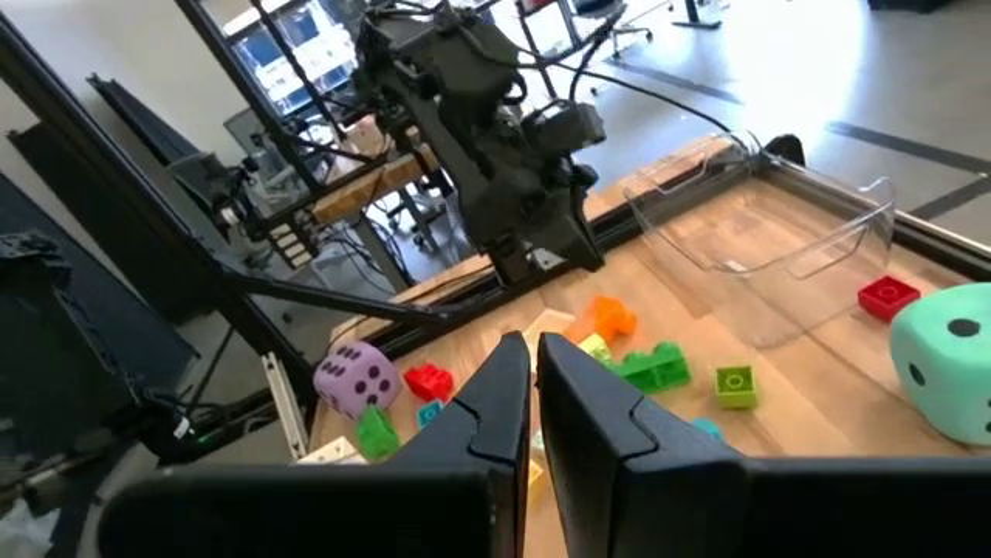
**With only leftward moves allowed in the camera's view, which of the orange block at pixel (607, 318) or the purple die at pixel (356, 378) should be moved to close the gap between them?**
the orange block

**Scanning the image like a line of Arabic text, which would you come to first, the light blue block at pixel (940, 327) or the purple die at pixel (356, 378)?**
the light blue block

**In standard pixel coordinates, does the orange block at pixel (607, 318) have a smaller x-coordinate than the light blue block at pixel (940, 327)?**
yes

**In a camera coordinate system whose z axis points into the scene, would the light blue block at pixel (940, 327) sit at a lower z than the orange block at pixel (607, 318)?**
yes

**With two side-by-side cameras at this spot, which would have the bigger pixel offset between views: the purple die at pixel (356, 378) or the light blue block at pixel (940, 327)?**
the light blue block

